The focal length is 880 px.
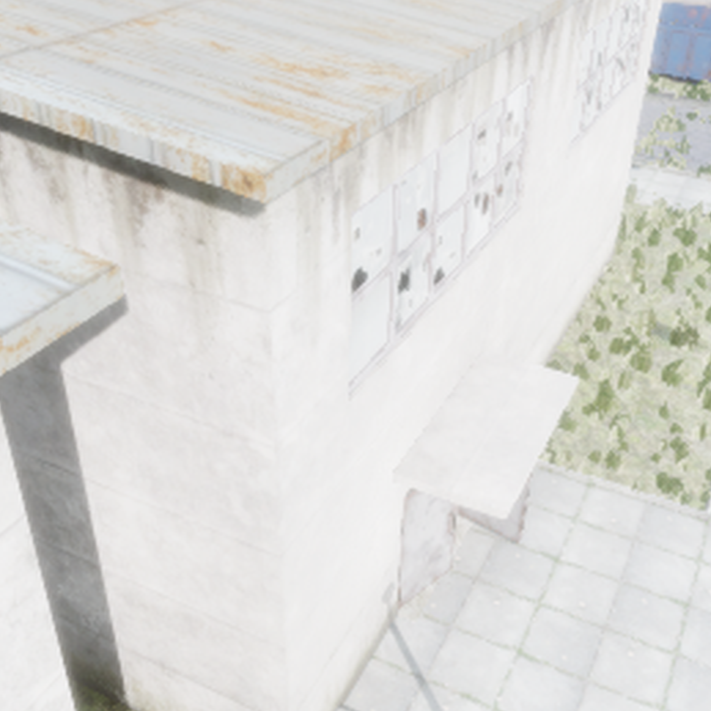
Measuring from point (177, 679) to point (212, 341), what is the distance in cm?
517

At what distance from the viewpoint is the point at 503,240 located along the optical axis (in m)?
12.8

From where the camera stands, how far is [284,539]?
849 centimetres

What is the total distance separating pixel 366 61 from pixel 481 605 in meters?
8.46

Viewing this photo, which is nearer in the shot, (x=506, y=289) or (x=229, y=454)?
(x=229, y=454)

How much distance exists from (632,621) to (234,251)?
9131mm

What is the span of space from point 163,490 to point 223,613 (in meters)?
1.62

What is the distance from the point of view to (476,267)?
11.9 m

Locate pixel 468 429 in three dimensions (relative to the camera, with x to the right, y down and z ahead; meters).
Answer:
(1.51, 0.98, 11.70)

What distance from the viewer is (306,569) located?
9213 millimetres

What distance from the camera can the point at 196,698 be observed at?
1066 cm

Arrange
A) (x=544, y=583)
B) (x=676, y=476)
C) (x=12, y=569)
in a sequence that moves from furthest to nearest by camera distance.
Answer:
1. (x=676, y=476)
2. (x=544, y=583)
3. (x=12, y=569)

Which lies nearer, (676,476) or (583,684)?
(583,684)

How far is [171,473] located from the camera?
869 centimetres

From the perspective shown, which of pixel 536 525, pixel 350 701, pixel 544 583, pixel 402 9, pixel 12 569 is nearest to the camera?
pixel 12 569

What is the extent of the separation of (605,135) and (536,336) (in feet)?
14.7

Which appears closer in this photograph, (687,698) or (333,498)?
(333,498)

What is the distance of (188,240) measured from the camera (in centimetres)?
706

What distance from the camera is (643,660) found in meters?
12.3

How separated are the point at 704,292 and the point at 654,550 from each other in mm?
9385

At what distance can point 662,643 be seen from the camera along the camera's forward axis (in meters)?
12.5

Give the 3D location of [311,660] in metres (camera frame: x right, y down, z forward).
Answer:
(-0.49, 3.48, 10.11)

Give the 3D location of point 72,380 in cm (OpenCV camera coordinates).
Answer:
(-276, 24, 869)
